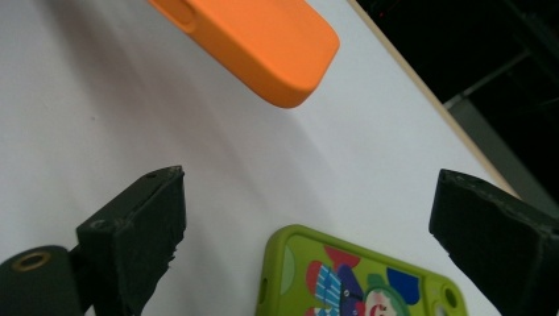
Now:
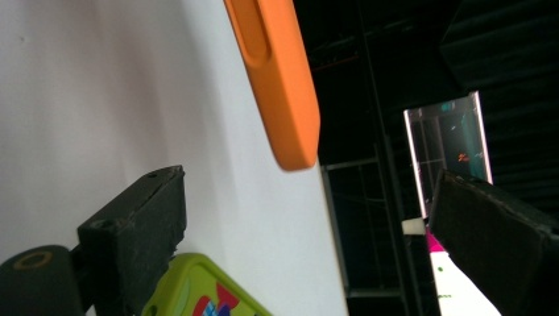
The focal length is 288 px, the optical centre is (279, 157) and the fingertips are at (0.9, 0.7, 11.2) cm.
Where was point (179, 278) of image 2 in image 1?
[278, 249]
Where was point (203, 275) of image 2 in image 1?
[305, 243]
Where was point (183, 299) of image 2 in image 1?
[290, 268]
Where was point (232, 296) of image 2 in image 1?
[350, 256]
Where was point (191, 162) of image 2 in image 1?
[261, 150]
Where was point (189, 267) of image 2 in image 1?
[285, 239]
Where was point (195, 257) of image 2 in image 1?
[289, 228]
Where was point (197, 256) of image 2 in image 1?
[290, 227]
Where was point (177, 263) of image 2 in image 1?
[272, 238]
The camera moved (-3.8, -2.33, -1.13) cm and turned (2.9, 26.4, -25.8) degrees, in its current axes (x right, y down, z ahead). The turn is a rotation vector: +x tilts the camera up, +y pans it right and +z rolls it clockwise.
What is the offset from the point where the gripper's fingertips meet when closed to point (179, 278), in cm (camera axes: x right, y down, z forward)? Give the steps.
In image 1: (278, 249)
Lens distortion: small
With the camera's turn undone = (278, 249) rotated by (-2.9, -26.4, 25.8) degrees = (84, 236)
Disparity in x = 84 − 179 = -95 px
Pixels from centre = 84 − 279 = -195 px
Depth = (focal length × move right − pixels from centre × move ahead) / disparity = (288 × (-3.8) − (-195) × (-1.13)) / (-95) = (-1094.4 − 220.35) / (-95) = -1314.75 / (-95) = 13.8 cm
Right of the camera = (x − centre x) × depth / focal length = (179 − 279) × 13.8 / 288 = -4.8 cm
Down from the camera = (y − centre y) × depth / focal length = (278 − 157) × 13.8 / 288 = 5.8 cm
Offset = (right, down, depth) − fingertips = (-4.8, 5.8, 13.8) − (0.9, 0.7, 11.2) = (-5.7, 5.1, 2.6) cm
Between the fingers? no
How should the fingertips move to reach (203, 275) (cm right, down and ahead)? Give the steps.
In image 1: (305, 243)
Lens distortion: small
With the camera's turn undone = (305, 243) rotated by (-2.9, -26.4, 25.8) degrees = (120, 239)
Disparity in x = 120 − 203 = -83 px
Pixels from centre = 120 − 279 = -159 px
Depth = (focal length × move right − pixels from centre × move ahead) / disparity = (288 × (-3.8) − (-159) × (-1.13)) / (-83) = (-1094.4 − 179.67) / (-83) = -1274.07 / (-83) = 15.4 cm
Right of the camera = (x − centre x) × depth / focal length = (203 − 279) × 15.4 / 288 = -4.1 cm
Down from the camera = (y − centre y) × depth / focal length = (275 − 157) × 15.4 / 288 = 6.3 cm
Offset = (right, down, depth) − fingertips = (-4.1, 6.3, 15.4) − (0.9, 0.7, 11.2) = (-5.0, 5.6, 4.2) cm
Between the fingers? no
